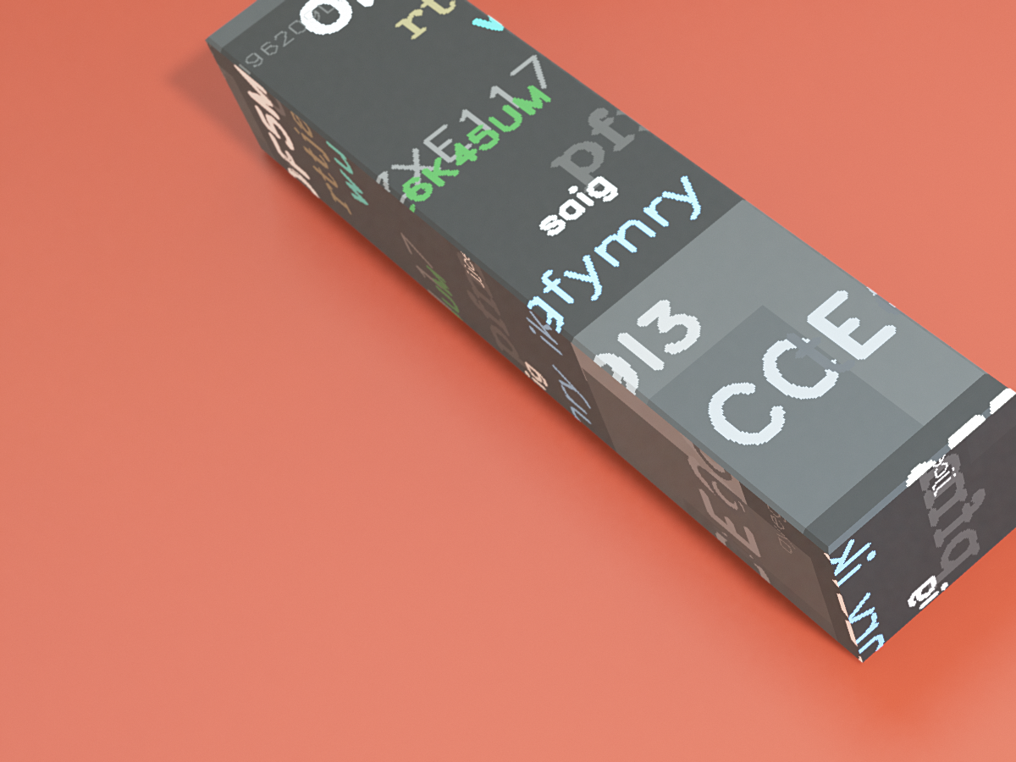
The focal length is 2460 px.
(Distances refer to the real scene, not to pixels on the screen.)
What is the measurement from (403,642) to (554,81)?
112 millimetres

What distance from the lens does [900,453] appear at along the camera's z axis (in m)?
0.398

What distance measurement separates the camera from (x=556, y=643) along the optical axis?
43.7 centimetres

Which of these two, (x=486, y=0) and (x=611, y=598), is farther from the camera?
(x=486, y=0)

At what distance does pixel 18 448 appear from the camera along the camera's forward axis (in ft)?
1.645

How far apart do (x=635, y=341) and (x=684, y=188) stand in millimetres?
35

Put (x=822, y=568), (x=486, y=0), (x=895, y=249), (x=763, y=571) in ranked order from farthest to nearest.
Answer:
(x=486, y=0)
(x=895, y=249)
(x=763, y=571)
(x=822, y=568)

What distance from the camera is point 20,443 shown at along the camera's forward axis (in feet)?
1.647

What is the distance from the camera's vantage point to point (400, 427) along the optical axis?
18.78 inches

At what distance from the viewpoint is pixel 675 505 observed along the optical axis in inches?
17.63

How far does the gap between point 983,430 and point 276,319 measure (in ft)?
0.536

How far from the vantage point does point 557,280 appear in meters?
0.441

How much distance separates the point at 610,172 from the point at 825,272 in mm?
50

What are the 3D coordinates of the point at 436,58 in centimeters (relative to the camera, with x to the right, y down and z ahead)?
(-1.4, -6.4, 48.5)

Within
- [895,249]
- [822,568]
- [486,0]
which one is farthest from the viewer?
[486,0]

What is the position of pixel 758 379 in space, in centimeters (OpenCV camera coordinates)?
(4.2, 0.0, 41.5)

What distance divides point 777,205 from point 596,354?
0.244ft

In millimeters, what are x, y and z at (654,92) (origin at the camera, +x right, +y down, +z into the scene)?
(30, -60, 513)

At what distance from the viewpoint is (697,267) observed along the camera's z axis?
0.434 meters

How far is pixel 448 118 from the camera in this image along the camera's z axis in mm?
474

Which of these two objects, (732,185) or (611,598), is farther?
(732,185)

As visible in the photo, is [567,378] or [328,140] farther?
[328,140]
